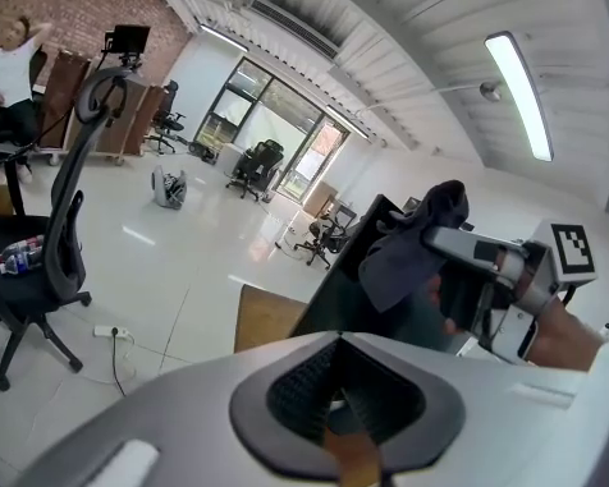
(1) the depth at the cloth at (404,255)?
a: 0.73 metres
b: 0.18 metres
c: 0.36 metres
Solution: b: 0.18 metres
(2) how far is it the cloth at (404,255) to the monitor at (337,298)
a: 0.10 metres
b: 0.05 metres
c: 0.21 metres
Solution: a: 0.10 metres
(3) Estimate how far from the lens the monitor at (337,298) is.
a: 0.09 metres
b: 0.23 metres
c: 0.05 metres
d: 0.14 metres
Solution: b: 0.23 metres
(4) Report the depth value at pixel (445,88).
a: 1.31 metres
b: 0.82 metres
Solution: a: 1.31 metres
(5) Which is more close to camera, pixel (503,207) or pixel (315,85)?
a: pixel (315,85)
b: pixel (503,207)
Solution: b: pixel (503,207)
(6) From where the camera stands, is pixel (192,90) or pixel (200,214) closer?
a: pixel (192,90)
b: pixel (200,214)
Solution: b: pixel (200,214)
